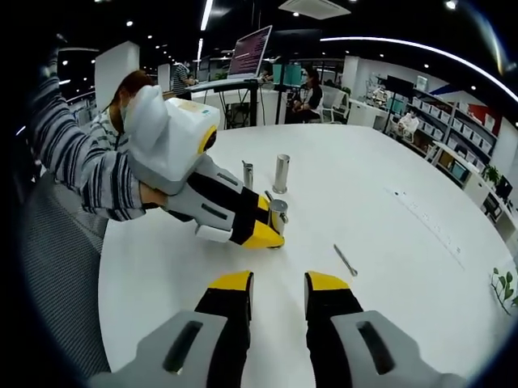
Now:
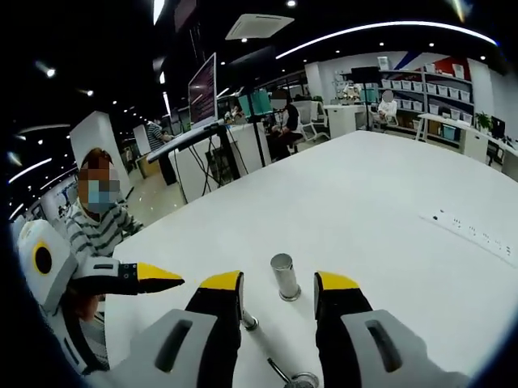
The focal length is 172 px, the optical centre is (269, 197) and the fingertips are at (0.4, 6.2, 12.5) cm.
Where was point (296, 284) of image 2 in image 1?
[285, 184]
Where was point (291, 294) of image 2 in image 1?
[281, 188]
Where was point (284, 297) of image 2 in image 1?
[276, 190]
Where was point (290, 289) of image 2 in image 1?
[281, 185]
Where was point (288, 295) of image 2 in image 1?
[279, 188]
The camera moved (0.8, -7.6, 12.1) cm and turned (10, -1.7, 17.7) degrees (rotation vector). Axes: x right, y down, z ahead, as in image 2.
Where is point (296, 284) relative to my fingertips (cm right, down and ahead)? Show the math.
In image 1: (285, 184)
Lens distortion: too large to triangulate
Estimated depth ≈ 16.2 cm
Right of the camera ≈ 2.8 cm
Down from the camera ≈ 9.1 cm
From the fingertips = (right, down, depth) - fingertips = (2.8, 9.1, 16.2) - (0.4, 6.2, 12.5) = (2.4, 2.9, 3.7) cm
Between the fingers? no
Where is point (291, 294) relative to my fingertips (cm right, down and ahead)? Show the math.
In image 1: (281, 188)
Lens distortion: too large to triangulate
Estimated depth ≈ 16.2 cm
Right of the camera ≈ 2.3 cm
Down from the camera ≈ 10.4 cm
From the fingertips = (right, down, depth) - fingertips = (2.3, 10.4, 16.2) - (0.4, 6.2, 12.5) = (1.9, 4.2, 3.7) cm
Between the fingers? no
